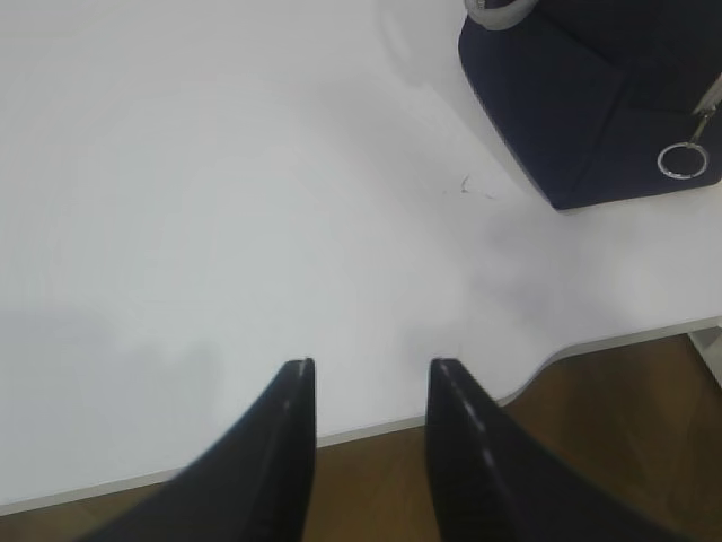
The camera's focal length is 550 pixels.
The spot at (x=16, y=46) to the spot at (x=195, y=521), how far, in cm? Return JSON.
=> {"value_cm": 68.4}
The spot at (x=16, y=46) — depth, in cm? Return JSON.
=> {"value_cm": 59.7}
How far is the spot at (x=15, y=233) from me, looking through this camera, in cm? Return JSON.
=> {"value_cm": 44.0}
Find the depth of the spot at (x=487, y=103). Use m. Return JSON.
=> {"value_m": 0.495}
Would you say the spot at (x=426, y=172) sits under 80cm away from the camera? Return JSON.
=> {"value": true}
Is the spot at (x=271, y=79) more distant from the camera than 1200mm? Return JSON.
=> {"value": false}
